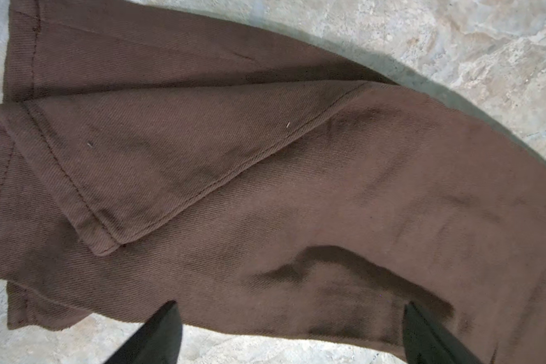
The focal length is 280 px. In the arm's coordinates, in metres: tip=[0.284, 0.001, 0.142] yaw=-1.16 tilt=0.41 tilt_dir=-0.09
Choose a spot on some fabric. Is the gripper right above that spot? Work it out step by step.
Fabric: at (211, 166)
Spot straight below the gripper: (256, 214)
Gap right in the image ≈ -0.031 m
Gap up in the image ≈ 0.034 m
Image right, in the arm's axes = (cos(yaw), sin(yaw)) = (cos(-1.16), sin(-1.16)) = (0.399, -0.917)
Image up, in the arm's axes = (-sin(yaw), cos(yaw)) = (0.917, 0.399)
Move = gap right * image right + gap up * image up = -0.031 * (0.399, -0.917) + 0.034 * (0.917, 0.399) = (0.019, 0.042) m
Target = tip + move = (0.284, 0.001) + (0.019, 0.042) = (0.303, 0.043) m
Distance to move = sqrt(0.019^2 + 0.042^2) = 0.046 m
Lined up (within 0.02 m)? 0.046 >= 0.02, so no
